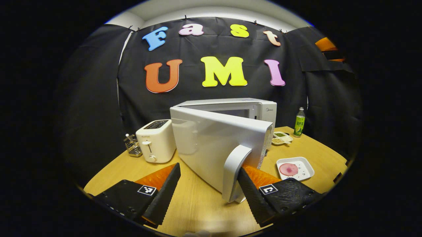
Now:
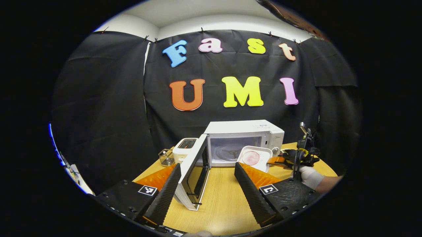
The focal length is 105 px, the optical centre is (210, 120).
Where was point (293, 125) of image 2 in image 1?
[281, 108]
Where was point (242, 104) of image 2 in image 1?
[223, 83]
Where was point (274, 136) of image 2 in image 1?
[265, 108]
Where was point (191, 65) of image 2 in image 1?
[169, 47]
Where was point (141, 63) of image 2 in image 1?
[120, 50]
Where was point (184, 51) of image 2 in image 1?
[164, 35]
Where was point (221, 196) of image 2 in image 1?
[203, 194]
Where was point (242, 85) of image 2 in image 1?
[223, 65]
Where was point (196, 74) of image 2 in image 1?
[173, 55]
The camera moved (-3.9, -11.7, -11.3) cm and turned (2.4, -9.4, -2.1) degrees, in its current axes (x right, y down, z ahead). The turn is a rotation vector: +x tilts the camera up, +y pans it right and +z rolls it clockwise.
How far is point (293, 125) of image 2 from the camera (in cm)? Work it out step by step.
Match in image 1: (281, 108)
Lens distortion: too large to triangulate
Depth by eye ~ 78.8 cm
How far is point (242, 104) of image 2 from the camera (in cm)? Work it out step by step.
Match in image 1: (223, 83)
Lens distortion: too large to triangulate
Depth by eye ~ 85.1 cm
